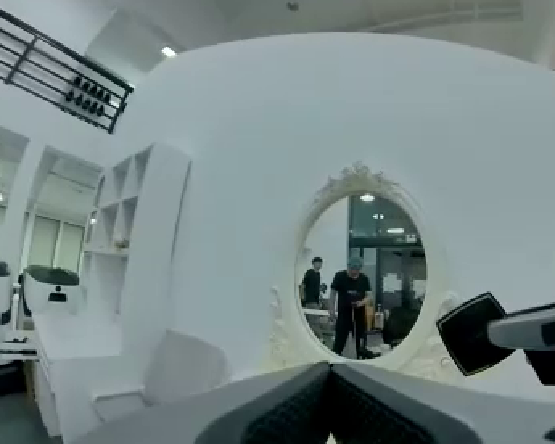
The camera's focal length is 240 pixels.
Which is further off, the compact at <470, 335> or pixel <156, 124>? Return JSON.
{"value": "pixel <156, 124>"}
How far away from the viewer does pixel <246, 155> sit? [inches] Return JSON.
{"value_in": 48.7}
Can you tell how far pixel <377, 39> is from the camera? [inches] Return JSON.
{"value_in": 40.2}
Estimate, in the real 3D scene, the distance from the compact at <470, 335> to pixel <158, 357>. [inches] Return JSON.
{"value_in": 53.8}
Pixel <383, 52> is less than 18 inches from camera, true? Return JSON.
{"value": false}
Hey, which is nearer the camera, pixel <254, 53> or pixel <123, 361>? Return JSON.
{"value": "pixel <123, 361>"}
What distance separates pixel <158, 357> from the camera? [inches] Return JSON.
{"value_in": 43.5}
